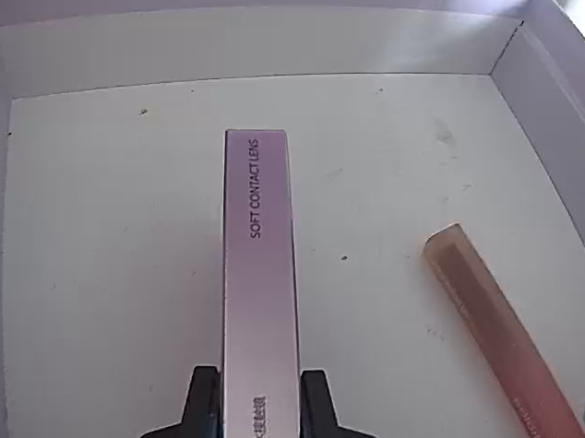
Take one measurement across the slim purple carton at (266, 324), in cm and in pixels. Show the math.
True size ≈ 1.5 cm
Edge pixels: (223, 324), (296, 324)
Size in the image = 296 - 223 = 73 px
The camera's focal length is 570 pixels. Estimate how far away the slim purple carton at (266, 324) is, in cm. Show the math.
Depth = focal length × true size / size in the image = 570 × 1.5 / 73 = 11.7 cm
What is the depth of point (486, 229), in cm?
19.7
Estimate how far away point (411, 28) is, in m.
0.21
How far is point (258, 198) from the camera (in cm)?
13.3
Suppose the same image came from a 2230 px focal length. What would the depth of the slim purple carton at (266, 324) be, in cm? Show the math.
Depth = focal length × true size / size in the image = 2230 × 1.5 / 73 = 45.8 cm
